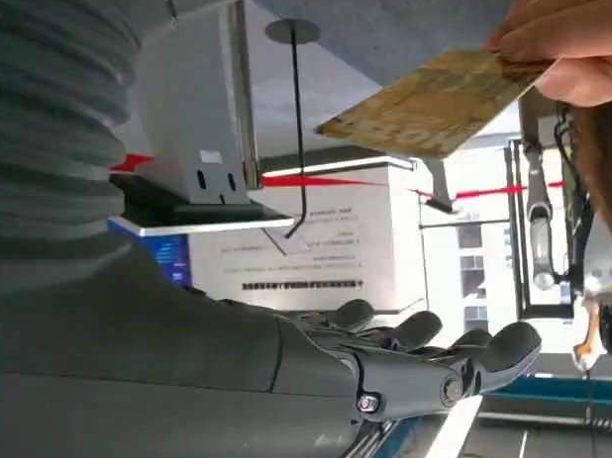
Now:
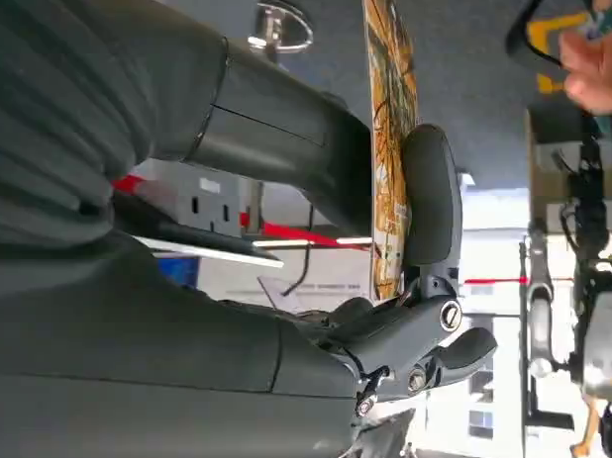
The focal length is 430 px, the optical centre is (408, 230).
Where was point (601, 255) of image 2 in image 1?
hidden
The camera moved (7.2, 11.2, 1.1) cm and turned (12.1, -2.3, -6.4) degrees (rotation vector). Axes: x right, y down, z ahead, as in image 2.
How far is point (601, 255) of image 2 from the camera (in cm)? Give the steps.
Same point in image 1: hidden, so can't triangulate
Estimated depth: about 170.4 cm
